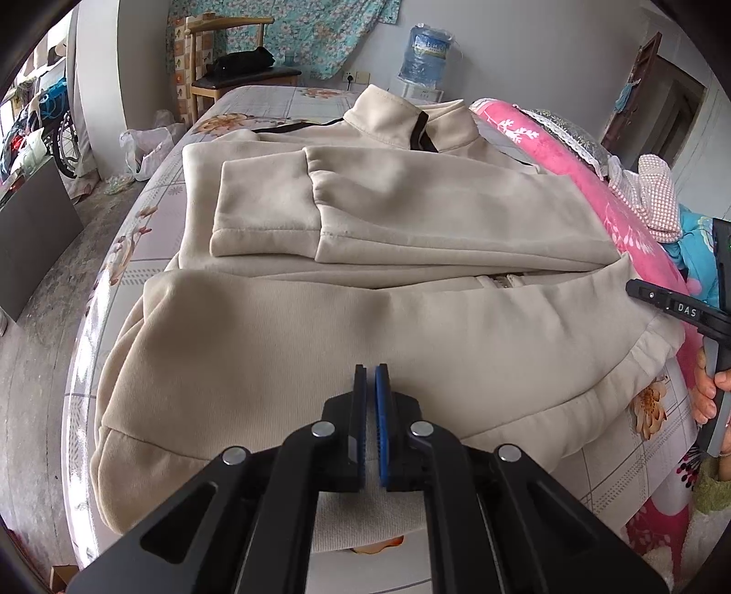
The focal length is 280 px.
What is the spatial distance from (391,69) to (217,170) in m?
1.82

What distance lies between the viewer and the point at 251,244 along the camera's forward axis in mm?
143

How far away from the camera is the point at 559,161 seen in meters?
0.41

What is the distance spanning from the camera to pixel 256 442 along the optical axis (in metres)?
0.10

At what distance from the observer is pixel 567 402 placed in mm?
120

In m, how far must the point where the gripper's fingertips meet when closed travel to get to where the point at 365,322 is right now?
0.03

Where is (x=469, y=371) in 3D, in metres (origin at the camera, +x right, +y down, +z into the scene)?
(0.054, 0.033, 0.135)

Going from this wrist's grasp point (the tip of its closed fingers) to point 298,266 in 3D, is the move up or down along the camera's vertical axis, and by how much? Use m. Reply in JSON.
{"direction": "up", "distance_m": 0.057}

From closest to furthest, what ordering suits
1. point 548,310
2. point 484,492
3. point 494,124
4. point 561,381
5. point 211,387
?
point 484,492 < point 211,387 < point 561,381 < point 548,310 < point 494,124

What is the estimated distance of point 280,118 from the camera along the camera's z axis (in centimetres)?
32.1

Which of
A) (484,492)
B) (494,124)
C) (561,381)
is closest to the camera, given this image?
(484,492)

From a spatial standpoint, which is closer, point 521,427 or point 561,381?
point 521,427

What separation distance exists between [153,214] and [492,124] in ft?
2.40

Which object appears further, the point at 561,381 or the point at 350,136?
the point at 350,136

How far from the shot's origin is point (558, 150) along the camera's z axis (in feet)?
1.38

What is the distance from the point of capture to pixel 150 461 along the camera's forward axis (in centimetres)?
7.2

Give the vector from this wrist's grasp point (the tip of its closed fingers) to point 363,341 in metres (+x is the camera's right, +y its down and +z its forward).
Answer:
(-0.001, -0.019, 0.003)

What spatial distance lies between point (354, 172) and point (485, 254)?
0.12 metres

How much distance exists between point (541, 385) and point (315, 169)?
215 mm

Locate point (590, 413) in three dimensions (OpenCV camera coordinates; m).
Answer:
(0.127, 0.060, 0.111)

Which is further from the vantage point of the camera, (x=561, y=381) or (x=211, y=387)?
(x=561, y=381)

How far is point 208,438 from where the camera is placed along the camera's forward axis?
8.9 centimetres

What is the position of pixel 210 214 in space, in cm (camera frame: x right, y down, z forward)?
(-10.1, -6.1, 15.6)

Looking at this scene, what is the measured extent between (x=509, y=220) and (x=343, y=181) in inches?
6.14

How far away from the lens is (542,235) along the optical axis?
221 millimetres

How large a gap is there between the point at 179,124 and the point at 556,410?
1741 millimetres

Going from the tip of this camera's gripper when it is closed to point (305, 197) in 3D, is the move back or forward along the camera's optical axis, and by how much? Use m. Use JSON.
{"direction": "forward", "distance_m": 0.041}
